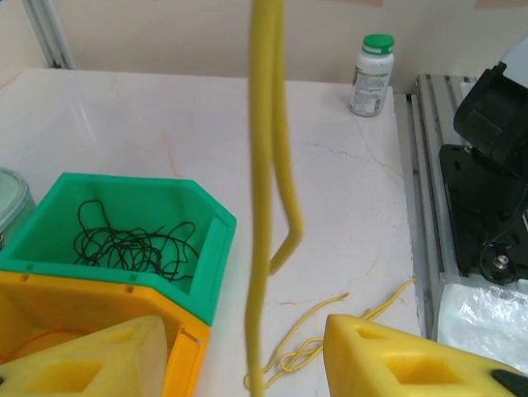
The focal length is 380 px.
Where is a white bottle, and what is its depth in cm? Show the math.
Pixel: (375, 60)
Edges: (362, 115), (381, 34)
Size in the image = sqrt((381 - 362)^2 + (115 - 34)^2) = 83 px
True size: about 11.3 cm
Distance = focal length * true size / size in the image = 380 * 11.3 / 83 = 51.7 cm
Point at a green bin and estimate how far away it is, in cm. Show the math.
Pixel: (136, 202)
Edges: (35, 209), (227, 259)
Size in the image = sqrt((227 - 35)^2 + (259 - 209)^2) = 198 px
True size: about 18.3 cm
Distance = focal length * true size / size in the image = 380 * 18.3 / 198 = 35.1 cm
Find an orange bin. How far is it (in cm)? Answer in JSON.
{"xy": [18, 314], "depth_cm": 32.3}
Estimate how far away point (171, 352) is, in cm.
27.9
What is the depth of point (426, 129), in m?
0.54
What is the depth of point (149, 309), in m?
0.28
